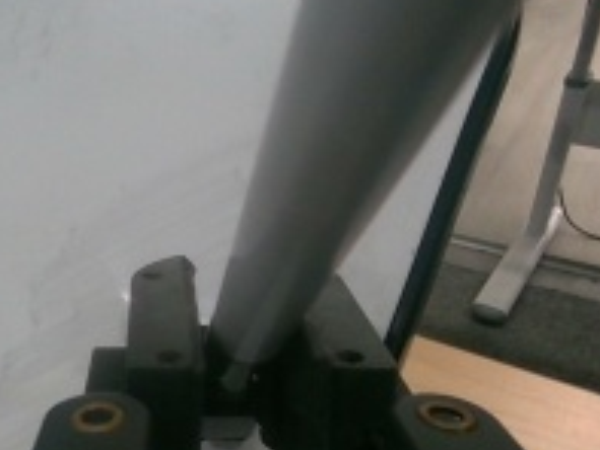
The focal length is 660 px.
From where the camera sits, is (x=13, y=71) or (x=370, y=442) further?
(x=13, y=71)

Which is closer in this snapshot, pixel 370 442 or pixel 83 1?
pixel 370 442

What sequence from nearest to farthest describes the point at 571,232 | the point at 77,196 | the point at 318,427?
the point at 318,427, the point at 77,196, the point at 571,232

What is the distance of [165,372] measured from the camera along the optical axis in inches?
2.97

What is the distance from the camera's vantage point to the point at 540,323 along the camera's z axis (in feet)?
4.827

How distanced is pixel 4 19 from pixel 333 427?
0.531ft

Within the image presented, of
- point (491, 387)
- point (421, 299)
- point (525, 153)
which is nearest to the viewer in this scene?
point (421, 299)

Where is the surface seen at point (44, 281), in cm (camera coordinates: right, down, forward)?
(-5.9, 1.3, 14.6)

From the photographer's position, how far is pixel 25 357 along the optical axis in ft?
0.456

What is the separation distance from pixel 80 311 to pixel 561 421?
0.936 ft

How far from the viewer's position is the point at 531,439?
335mm

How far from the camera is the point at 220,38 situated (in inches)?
6.24

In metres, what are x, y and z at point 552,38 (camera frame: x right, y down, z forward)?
(1.020, -0.769, 3.063)

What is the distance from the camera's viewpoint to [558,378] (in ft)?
4.393

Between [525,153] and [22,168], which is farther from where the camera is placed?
[525,153]

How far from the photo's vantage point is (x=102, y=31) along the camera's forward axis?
170 millimetres

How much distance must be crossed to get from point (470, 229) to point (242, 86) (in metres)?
1.687

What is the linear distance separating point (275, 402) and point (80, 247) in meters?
0.074

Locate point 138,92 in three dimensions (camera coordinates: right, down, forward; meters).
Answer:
(-0.039, -0.032, 0.159)

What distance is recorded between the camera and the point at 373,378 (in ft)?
0.252

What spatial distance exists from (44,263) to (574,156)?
2145 millimetres

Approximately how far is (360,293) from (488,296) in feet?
4.663

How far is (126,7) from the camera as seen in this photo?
6.73 inches
